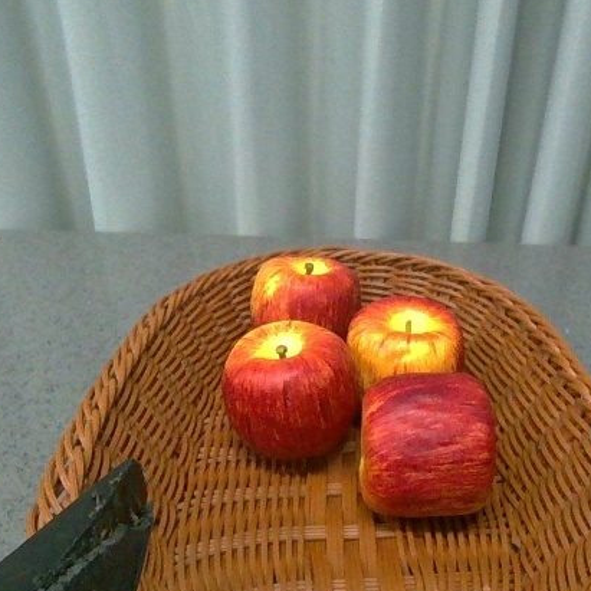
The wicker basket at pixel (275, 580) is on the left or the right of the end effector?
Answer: Going by the photo, left.
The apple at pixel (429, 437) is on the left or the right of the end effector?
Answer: Going by the photo, right.
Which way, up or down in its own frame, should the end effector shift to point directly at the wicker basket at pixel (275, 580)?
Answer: It's down.
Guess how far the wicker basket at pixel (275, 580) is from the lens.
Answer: Its depth is about 24.7cm.
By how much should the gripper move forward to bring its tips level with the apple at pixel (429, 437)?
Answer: Still 11.5cm.
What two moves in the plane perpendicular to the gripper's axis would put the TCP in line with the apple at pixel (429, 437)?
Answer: Move 3.6cm right and 8.7cm down.
